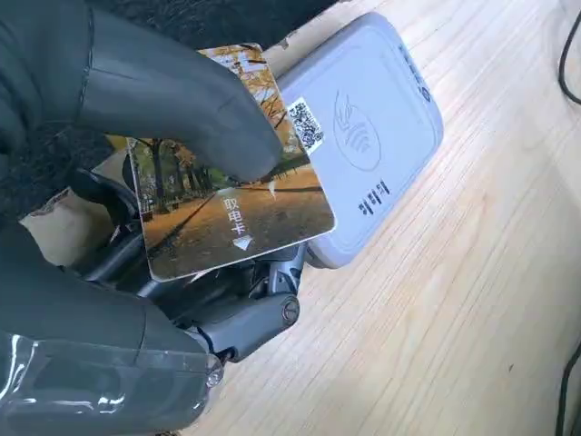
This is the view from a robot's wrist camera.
(1) Range to the surface at 238,385?
Solution: roughly 17.4 cm
(2) Is a flat rounded reader in the frame?
Solution: yes
(3) Where in the image do you see the card, and how far from the camera (in centimeters)? If something is missing from the image, reply "NOT_FOUND".
Solution: 235,219, 12.3 cm
(4) How long would a straight line from the surface at 352,302 to the surface at 361,34 be?
Solution: roughly 14.3 cm
